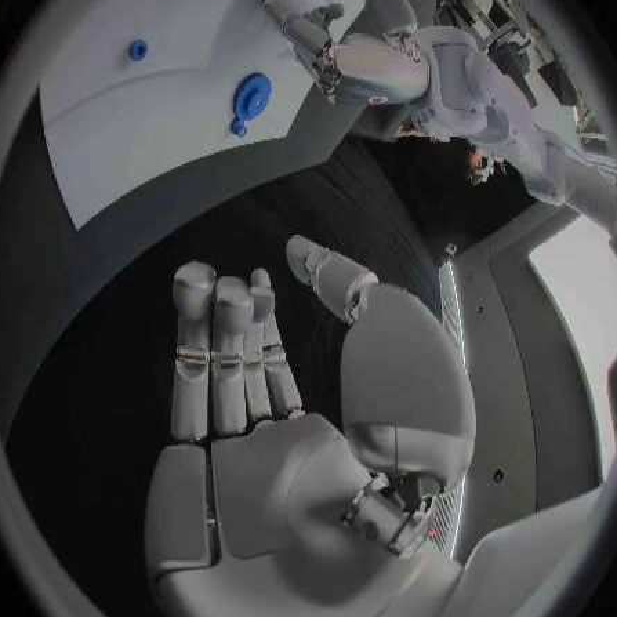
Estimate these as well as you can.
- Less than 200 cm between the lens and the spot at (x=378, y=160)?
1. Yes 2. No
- 2
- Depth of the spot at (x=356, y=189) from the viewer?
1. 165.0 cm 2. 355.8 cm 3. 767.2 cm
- 1
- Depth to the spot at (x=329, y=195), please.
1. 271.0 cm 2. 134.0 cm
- 2
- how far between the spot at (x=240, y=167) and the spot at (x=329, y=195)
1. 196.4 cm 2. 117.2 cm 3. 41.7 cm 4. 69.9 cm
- 2
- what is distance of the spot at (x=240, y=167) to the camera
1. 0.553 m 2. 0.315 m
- 2
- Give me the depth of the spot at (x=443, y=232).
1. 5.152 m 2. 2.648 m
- 2
